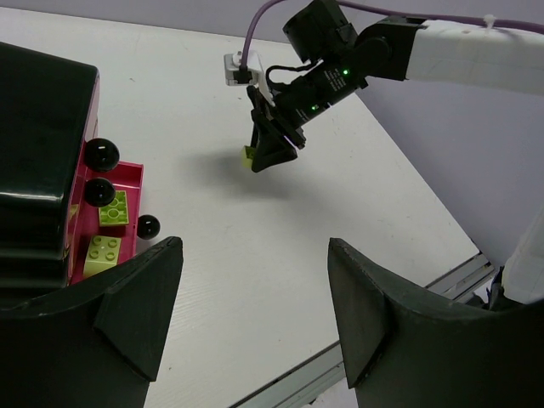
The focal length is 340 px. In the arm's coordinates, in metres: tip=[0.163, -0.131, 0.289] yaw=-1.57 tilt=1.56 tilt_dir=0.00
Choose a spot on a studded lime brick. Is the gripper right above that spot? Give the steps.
Studded lime brick: pixel (114, 214)
Going straight down, the gripper lands at: (147, 374)
Gap right in the picture ≈ -0.080 m
Gap up in the picture ≈ 0.157 m
Picture right, in the arm's axes = (cos(yaw), sin(yaw)) = (cos(-1.57), sin(-1.57)) = (0.001, -1.000)
Picture up, in the arm's axes = (-sin(yaw), cos(yaw)) = (1.000, 0.001)
Move = gap right × picture right + gap up × picture up = -0.080 × (0.001, -1.000) + 0.157 × (1.000, 0.001) = (0.157, 0.080) m
Target = tip + move = (0.163, -0.131) + (0.157, 0.080) = (0.320, -0.051) m
Length of the move = √(0.157² + 0.080²) = 0.176 m
Lined up (within 0.02 m)? 0.176 ≥ 0.02, so no
